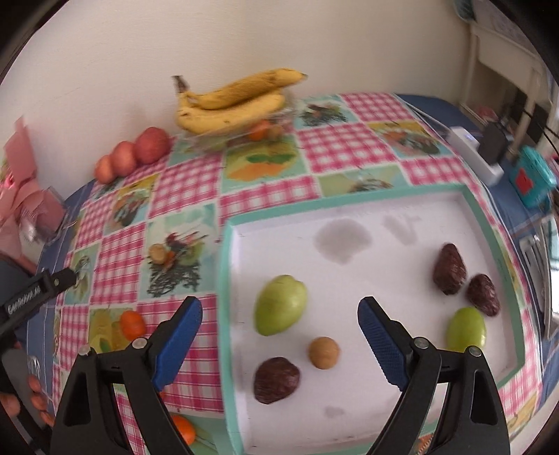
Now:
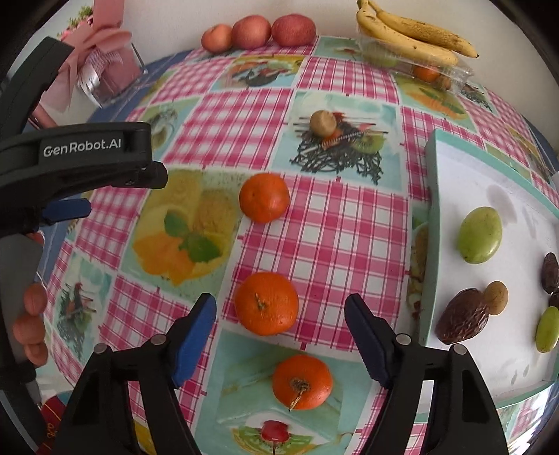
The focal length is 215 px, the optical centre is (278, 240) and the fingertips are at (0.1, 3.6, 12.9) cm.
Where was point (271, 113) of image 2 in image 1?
[135, 251]
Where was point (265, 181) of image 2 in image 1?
[127, 317]
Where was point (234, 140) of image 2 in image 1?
[120, 281]
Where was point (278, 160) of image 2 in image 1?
[141, 292]
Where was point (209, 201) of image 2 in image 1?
[116, 329]
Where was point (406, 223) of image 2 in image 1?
[217, 315]
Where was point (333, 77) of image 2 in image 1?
[172, 193]
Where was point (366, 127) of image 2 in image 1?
[191, 238]
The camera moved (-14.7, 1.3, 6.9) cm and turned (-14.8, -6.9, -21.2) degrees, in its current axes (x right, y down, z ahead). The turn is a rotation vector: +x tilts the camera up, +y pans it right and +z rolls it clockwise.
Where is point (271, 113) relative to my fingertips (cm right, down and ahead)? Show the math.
Match in image 1: (135, 251)
Lens distortion: too large to triangulate
Depth by eye ~ 19.9 cm
Right of the camera ~ -0.8 cm
Down from the camera ~ -13.4 cm
From the fingertips = (right, down, depth) - fingertips = (-0.8, -13.4, 19.9) - (0.1, 3.6, 12.9) = (-0.9, -17.0, 7.0) cm
Between the fingers? no
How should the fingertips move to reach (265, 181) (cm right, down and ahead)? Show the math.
Match in image 1: (127, 317)
Lens distortion: too large to triangulate
Depth by eye ~ 14.0 cm
Right of the camera ~ -0.9 cm
Down from the camera ~ -4.0 cm
From the fingertips = (right, down, depth) - fingertips = (-0.9, -4.0, 14.0) - (0.1, 3.6, 12.9) = (-1.0, -7.6, 1.1) cm
Between the fingers? no
